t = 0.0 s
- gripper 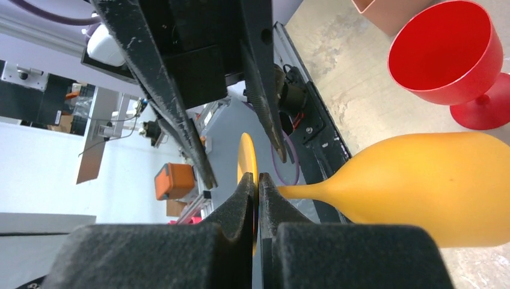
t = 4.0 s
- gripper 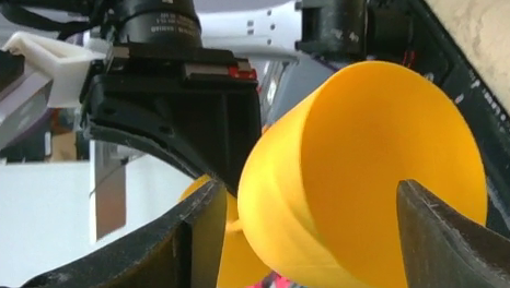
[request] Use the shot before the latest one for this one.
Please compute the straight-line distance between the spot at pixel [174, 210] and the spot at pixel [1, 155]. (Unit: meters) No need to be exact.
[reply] Approx. 1.4 meters
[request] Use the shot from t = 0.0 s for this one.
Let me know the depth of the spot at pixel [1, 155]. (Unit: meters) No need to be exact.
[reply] Approx. 2.1 meters
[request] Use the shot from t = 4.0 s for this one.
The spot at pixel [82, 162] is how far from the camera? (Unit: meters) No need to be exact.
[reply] Approx. 2.9 meters
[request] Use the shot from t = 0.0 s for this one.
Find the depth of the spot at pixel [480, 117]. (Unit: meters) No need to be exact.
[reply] Approx. 0.3 meters
